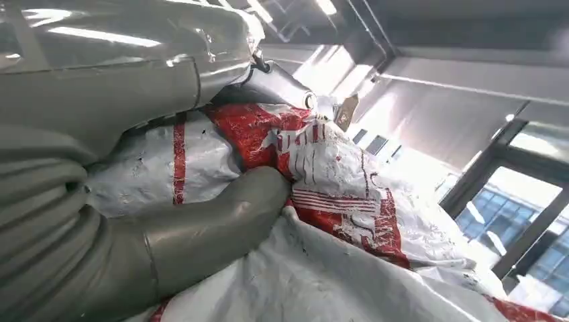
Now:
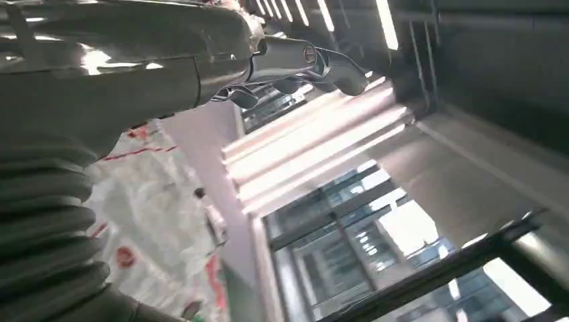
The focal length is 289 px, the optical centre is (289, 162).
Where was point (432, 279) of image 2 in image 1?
[450, 208]
